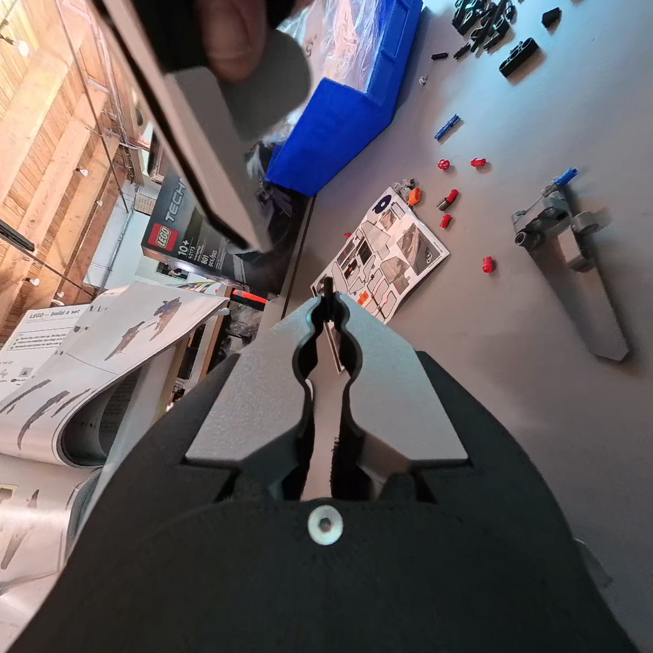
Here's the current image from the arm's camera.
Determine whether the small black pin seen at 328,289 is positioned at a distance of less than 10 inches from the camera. yes
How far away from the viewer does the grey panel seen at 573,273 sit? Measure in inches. The camera is separated from the grey panel seen at 573,273 by 5.5 inches.
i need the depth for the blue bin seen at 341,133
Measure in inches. The z-distance from the camera to the blue bin seen at 341,133 is 16.1 inches.
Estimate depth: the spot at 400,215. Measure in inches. From where the picture was taken, the spot at 400,215 is about 11.1 inches away.
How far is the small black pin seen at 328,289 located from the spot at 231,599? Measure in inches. The distance from the small black pin seen at 328,289 to the spot at 231,599 is 4.4 inches.
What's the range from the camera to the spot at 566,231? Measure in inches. The camera sees the spot at 566,231 at a depth of 5.6 inches.
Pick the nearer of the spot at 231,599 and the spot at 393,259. Comparing the spot at 231,599 with the spot at 393,259, the nearer to the camera is the spot at 231,599.
